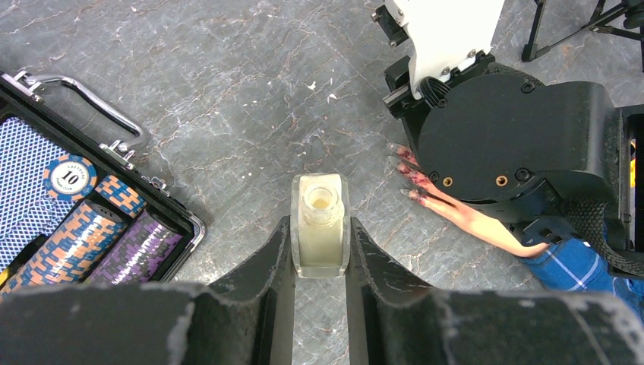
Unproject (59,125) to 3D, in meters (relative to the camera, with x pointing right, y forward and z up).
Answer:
(-0.225, 0.274, 0.049)

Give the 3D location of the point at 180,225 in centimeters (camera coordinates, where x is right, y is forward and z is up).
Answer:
(-12.7, 28.2, -3.6)

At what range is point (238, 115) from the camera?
13.44 inches

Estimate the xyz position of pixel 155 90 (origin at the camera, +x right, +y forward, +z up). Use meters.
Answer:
(-0.173, 0.328, 0.093)

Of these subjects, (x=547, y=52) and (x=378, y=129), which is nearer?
(x=378, y=129)

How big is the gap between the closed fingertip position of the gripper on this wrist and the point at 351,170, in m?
0.212

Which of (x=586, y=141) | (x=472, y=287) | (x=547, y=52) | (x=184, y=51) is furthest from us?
(x=547, y=52)

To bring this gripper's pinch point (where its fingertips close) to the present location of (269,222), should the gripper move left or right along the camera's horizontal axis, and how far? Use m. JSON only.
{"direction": "left", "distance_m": 0.056}

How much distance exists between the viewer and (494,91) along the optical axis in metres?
0.136

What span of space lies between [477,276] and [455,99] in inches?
11.28

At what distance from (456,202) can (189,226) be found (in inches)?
10.37

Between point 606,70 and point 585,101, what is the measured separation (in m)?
0.459

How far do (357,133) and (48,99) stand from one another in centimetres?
30.3

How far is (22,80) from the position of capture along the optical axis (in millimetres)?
280

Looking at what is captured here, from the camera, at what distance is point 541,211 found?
15.0cm

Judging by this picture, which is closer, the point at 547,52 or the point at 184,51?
the point at 184,51

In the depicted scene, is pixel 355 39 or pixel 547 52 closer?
pixel 355 39

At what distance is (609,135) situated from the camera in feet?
0.389

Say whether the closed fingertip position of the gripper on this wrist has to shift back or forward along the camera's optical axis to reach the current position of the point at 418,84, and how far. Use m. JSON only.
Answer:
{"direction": "forward", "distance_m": 0.063}

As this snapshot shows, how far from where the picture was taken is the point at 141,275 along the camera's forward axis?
10.61 inches

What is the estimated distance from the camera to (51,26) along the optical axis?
0.318m

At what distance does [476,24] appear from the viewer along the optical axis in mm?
192

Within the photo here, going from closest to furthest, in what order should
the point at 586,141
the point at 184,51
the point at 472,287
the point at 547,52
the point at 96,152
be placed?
the point at 586,141 → the point at 96,152 → the point at 184,51 → the point at 472,287 → the point at 547,52

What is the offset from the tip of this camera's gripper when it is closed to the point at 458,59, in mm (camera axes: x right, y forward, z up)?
(87, 62, 98)

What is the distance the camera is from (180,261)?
28.4 cm

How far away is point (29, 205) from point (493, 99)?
0.349 m

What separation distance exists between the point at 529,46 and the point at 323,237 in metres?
0.426
